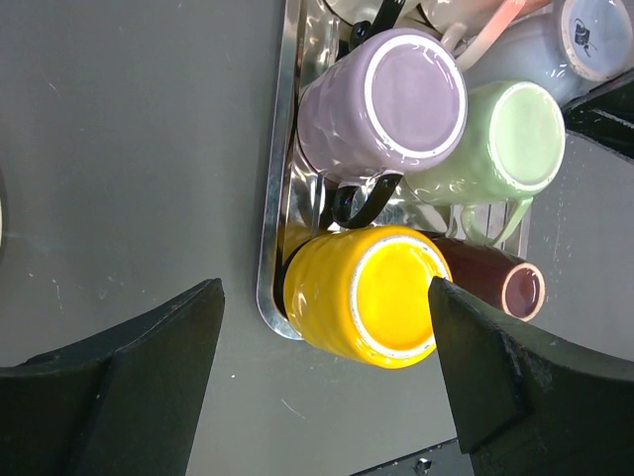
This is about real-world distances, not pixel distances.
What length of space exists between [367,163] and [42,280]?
20.7cm

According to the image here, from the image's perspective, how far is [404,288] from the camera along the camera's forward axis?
8.84 inches

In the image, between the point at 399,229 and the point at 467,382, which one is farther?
the point at 399,229

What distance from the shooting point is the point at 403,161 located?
221mm

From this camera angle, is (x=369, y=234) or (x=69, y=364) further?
(x=369, y=234)

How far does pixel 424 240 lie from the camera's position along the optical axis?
229mm

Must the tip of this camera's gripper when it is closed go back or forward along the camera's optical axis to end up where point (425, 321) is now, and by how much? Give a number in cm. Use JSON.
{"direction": "forward", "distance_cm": 7.7}

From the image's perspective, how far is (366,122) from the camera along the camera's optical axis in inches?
8.34

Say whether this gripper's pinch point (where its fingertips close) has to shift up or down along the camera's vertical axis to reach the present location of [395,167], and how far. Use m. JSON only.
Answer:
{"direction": "up", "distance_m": 0.061}

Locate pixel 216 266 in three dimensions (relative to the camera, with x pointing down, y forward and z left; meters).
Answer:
(0.019, 0.269, 0.073)

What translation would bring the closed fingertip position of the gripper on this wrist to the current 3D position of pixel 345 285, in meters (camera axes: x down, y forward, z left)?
(0.006, 0.059, -0.011)

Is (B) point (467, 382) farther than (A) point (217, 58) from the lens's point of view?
No

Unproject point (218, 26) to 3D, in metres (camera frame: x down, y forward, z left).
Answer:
(-0.144, 0.261, 0.070)

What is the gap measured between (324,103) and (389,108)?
1.72 inches

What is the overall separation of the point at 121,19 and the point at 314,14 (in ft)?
0.432

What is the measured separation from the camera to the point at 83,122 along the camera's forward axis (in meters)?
0.234

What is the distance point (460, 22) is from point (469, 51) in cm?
3.6

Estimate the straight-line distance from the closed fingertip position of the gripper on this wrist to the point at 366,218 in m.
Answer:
0.107

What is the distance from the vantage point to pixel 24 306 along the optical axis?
0.745 feet

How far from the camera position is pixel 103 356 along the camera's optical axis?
7.6cm

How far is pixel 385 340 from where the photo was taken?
0.698 feet

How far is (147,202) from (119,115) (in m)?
0.056

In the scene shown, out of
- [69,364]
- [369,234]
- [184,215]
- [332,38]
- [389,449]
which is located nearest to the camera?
[69,364]

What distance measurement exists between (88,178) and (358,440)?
282 mm

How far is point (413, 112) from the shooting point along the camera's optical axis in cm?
22.3

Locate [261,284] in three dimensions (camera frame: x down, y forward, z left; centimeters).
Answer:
(3.2, 27.5, 4.3)

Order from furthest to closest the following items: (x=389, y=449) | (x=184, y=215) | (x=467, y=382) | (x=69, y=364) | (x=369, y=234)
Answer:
(x=389, y=449), (x=184, y=215), (x=369, y=234), (x=467, y=382), (x=69, y=364)
